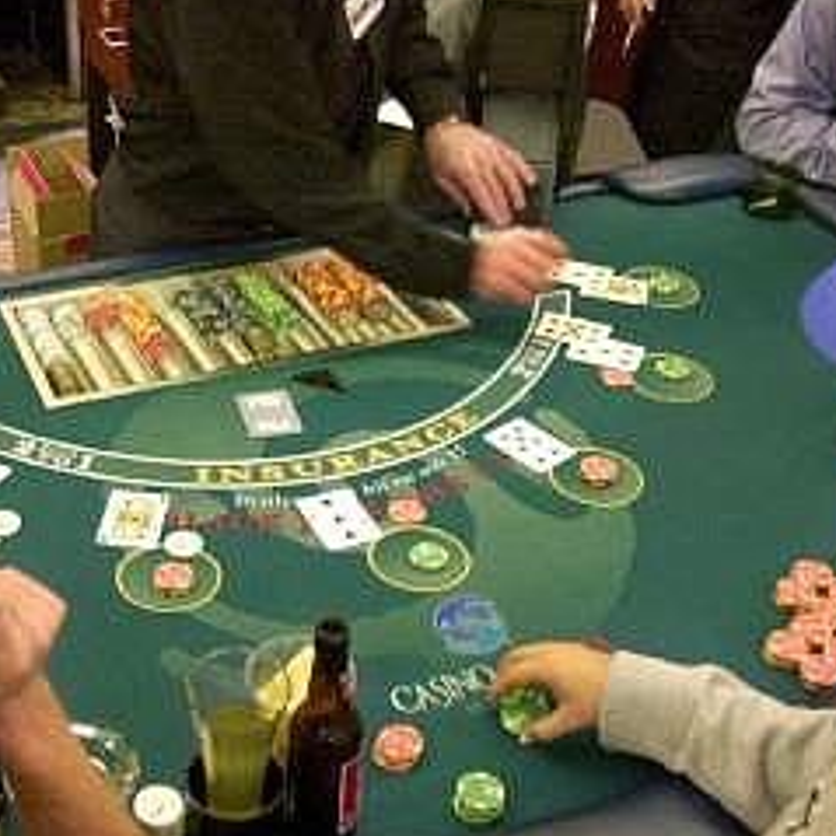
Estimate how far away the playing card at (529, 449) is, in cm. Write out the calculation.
Endpoints: (495, 427), (561, 465)
Actual size ≈ 10.5 cm
Size in pixels = √((561 − 495)² + (465 − 427)²) = 76 px
Focal length ≈ 1490 px
Depth = focal length × actual size ÷ size in pixels = 1490 × 10.5 ÷ 76 = 205.9 cm
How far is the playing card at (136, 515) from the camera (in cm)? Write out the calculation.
Endpoints: (99, 521), (166, 520)
Actual size ≈ 8.5 cm
Size in pixels = √((166 − 99)² + (521 − 520)²) = 67 px
Depth = focal length × actual size ÷ size in pixels = 1490 × 8.5 ÷ 67 = 189.0 cm
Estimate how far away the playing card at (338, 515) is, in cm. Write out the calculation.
Endpoints: (319, 491), (358, 549)
Actual size ≈ 9.0 cm
Size in pixels = √((358 − 319)² + (549 − 491)²) = 70 px
Depth = focal length × actual size ÷ size in pixels = 1490 × 9.0 ÷ 70 = 191.6 cm
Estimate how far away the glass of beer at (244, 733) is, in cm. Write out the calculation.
Endpoints: (238, 649), (228, 823)
Actual size ≈ 17.6 cm
Size in pixels = √((238 − 228)² + (823 − 649)²) = 174 px
Depth = focal length × actual size ÷ size in pixels = 1490 × 17.6 ÷ 174 = 150.7 cm
